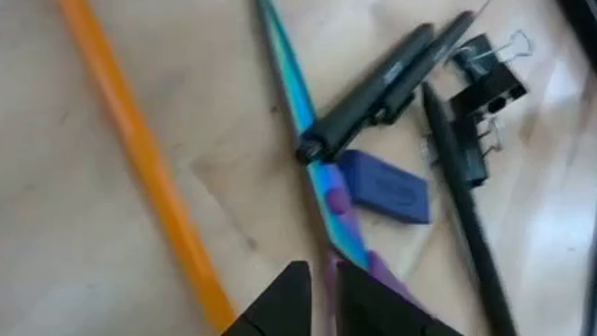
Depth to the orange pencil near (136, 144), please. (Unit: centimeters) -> About 12.2 centimeters from the camera.
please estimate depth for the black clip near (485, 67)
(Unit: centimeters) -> 24.9 centimeters.
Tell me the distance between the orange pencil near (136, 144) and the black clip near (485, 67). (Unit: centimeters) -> Around 19.9 centimeters, point to point.
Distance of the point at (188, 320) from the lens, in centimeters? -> Roughly 11.6 centimeters from the viewpoint.
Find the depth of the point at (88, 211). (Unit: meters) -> Its depth is about 0.109 meters.
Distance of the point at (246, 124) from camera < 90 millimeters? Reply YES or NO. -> NO
